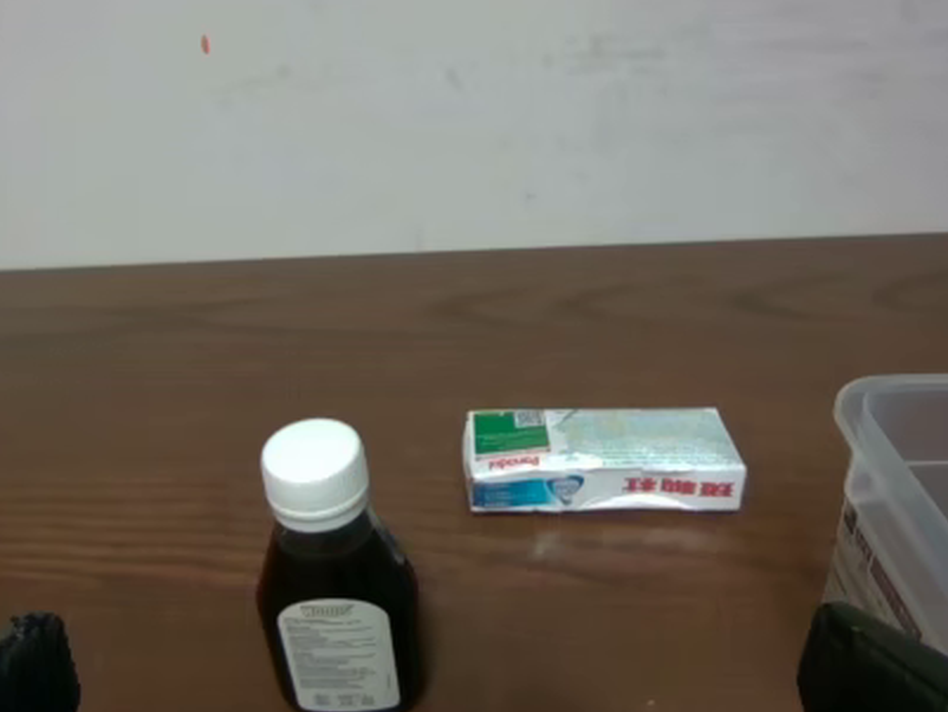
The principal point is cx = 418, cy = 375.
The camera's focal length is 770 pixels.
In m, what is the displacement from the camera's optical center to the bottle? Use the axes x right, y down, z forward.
[-0.025, 0.065, 0.233]
